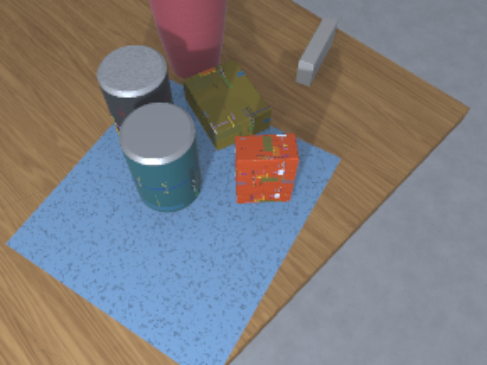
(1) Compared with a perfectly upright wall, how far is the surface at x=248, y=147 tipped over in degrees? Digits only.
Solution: 90
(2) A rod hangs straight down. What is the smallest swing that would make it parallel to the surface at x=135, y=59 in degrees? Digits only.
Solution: 90
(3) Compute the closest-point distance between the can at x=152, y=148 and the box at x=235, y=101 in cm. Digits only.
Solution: 3.4
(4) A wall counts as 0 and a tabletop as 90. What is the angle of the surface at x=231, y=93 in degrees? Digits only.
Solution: 90
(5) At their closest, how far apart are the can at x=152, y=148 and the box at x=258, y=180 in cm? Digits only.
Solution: 3.9
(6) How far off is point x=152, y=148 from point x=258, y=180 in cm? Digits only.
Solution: 11.7
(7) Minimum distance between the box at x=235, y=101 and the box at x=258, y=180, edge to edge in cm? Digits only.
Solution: 4.5
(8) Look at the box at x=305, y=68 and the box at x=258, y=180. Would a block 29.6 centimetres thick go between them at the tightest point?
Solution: No.
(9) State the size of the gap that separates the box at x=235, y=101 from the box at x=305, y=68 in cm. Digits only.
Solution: 6.7
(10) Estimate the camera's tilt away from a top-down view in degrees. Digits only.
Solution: 29
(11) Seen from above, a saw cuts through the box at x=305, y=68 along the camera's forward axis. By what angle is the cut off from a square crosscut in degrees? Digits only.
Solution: 64
